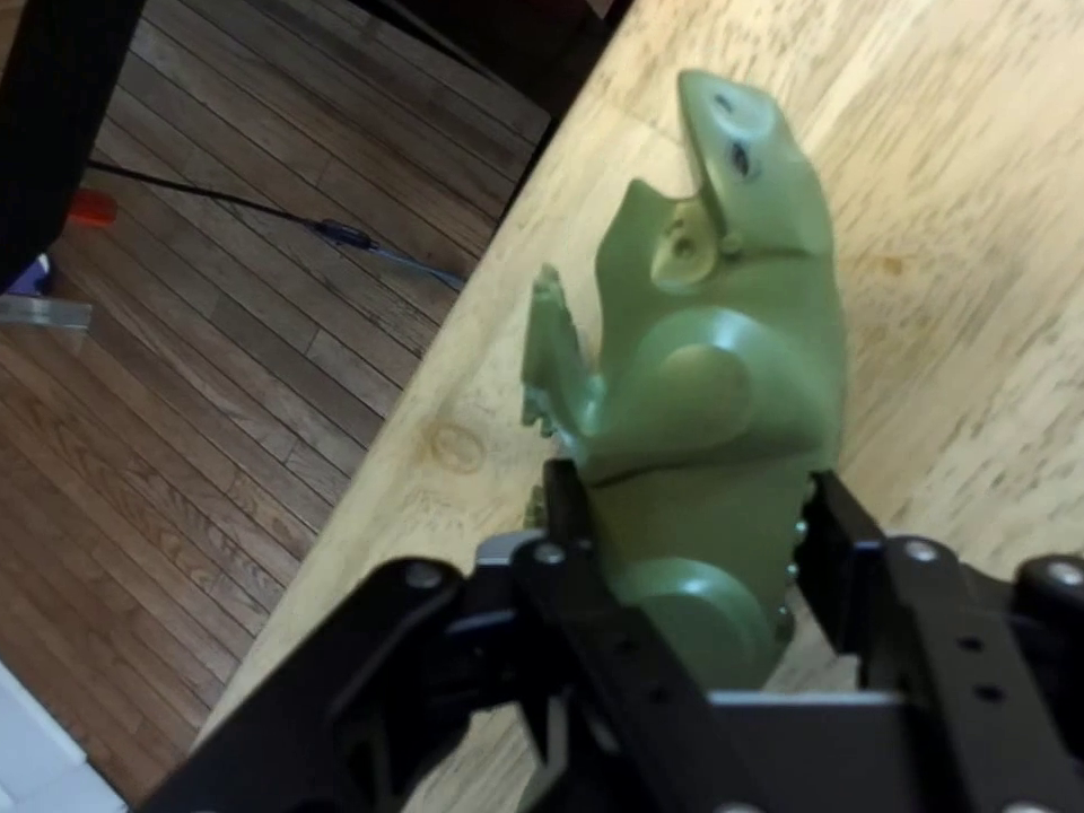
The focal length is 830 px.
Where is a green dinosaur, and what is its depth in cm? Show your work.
Position in the image: (695, 421)
Edges: (524, 356), (844, 397)
Size in the image = sqrt((844 - 524)**2 + (397 - 356)**2) = 323 px
True size ~ 5.6 cm
Distance from the camera = focal length * true size / size in the image = 830 * 5.6 / 323 = 14.4 cm
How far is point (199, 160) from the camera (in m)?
1.23
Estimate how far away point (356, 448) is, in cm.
122.4
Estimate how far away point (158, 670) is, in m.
1.42
